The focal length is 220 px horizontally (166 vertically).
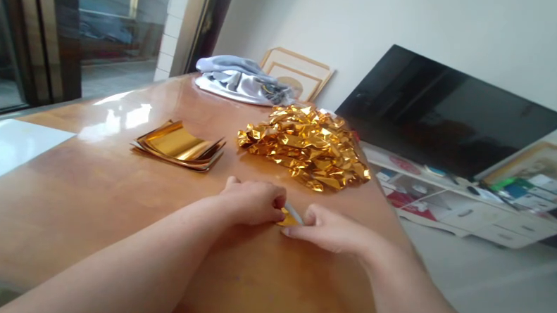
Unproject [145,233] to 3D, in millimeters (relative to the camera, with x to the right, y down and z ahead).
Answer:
(-131, 100, 218)

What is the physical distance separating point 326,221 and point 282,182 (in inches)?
7.34

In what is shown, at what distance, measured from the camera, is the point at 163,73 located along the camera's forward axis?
1385 millimetres

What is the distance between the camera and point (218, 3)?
41.95 inches

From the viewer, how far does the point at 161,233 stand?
21.9cm

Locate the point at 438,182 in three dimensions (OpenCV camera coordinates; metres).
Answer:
(1.121, 0.241, 1.685)

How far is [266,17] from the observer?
4.381 ft

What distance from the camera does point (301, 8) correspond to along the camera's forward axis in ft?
4.150

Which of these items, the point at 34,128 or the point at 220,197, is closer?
the point at 220,197

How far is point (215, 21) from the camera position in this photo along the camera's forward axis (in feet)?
3.747

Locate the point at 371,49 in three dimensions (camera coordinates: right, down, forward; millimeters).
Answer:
(545, -838, 1311)

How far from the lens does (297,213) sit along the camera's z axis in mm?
418

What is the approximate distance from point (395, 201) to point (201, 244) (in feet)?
6.380

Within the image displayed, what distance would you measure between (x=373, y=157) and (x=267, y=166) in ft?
4.329

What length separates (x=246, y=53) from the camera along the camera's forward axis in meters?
1.526

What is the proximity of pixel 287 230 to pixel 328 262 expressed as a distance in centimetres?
8.8

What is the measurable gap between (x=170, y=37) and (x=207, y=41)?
0.227m

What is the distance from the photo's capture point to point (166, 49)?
4.167 ft

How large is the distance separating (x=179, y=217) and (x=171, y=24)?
1.513 meters
